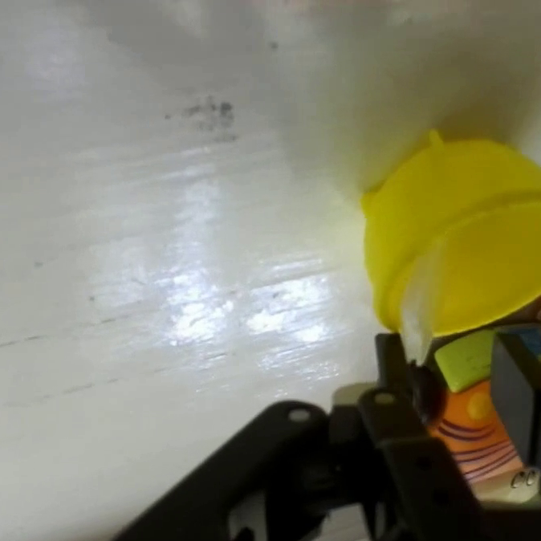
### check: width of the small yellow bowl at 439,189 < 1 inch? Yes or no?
no

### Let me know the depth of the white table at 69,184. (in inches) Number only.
5.0

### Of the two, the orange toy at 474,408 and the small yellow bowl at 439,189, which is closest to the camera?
small yellow bowl

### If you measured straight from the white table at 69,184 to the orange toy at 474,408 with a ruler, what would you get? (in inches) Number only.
7.2

